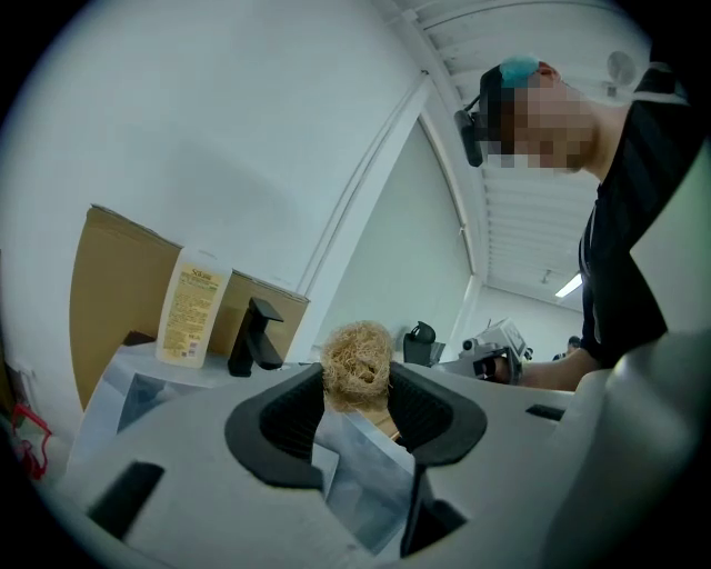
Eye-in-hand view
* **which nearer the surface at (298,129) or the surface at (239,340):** the surface at (239,340)
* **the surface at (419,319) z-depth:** 163.1 cm
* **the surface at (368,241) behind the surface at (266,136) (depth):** 57.8 cm
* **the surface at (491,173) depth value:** 143.6 cm
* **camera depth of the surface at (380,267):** 102.5 cm
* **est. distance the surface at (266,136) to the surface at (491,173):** 231.4 cm
